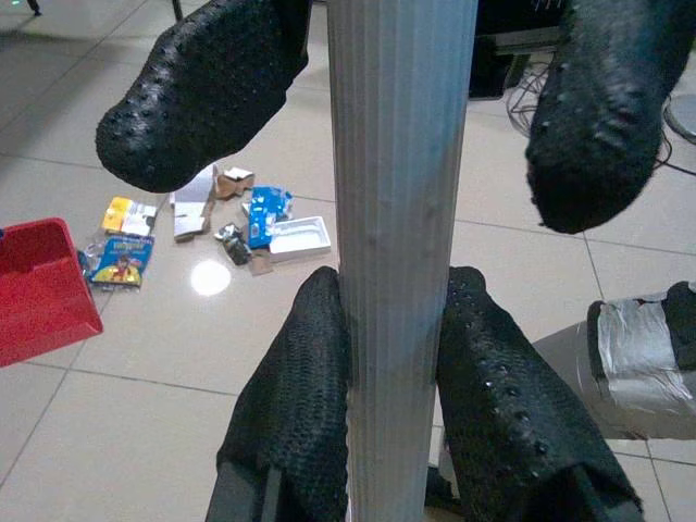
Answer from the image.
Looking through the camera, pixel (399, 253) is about 7.4 cm away.
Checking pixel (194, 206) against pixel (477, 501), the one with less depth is pixel (477, 501).
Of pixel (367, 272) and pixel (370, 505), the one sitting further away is pixel (370, 505).
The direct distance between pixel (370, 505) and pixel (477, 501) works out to 6.7 cm.
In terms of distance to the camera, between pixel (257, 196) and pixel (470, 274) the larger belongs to pixel (257, 196).
